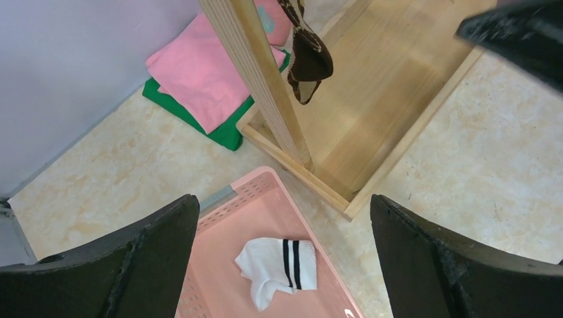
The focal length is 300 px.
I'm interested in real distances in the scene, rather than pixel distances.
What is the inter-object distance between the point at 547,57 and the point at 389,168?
277 millimetres

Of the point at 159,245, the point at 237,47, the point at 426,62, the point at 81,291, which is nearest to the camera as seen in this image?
the point at 81,291

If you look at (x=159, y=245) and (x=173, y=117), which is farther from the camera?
(x=173, y=117)

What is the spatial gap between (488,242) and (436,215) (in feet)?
0.248

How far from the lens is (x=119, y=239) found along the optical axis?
89mm

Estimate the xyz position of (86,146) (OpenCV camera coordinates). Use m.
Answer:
(-0.388, -0.025, 0.600)

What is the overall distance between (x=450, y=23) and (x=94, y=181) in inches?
28.15

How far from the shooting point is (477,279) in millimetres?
65

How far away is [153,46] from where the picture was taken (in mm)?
599

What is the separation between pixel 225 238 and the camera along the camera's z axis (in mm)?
495

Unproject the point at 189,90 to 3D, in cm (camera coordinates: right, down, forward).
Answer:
(-16.8, -12.6, 55.6)

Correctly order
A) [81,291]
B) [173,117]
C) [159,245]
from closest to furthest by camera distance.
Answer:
[81,291]
[159,245]
[173,117]

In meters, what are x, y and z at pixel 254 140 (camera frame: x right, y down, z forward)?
(-0.044, -0.029, 0.484)

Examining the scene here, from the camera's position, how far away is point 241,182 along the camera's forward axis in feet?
1.421

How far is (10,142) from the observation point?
53.9 centimetres

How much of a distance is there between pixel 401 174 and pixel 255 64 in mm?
339

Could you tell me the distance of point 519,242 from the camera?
1.383 ft

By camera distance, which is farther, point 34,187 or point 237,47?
point 34,187

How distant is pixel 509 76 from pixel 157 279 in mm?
602

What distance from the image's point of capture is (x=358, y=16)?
1.870ft

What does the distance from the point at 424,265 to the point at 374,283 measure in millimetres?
390

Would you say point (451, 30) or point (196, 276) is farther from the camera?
point (451, 30)

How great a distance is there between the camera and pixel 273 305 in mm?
452
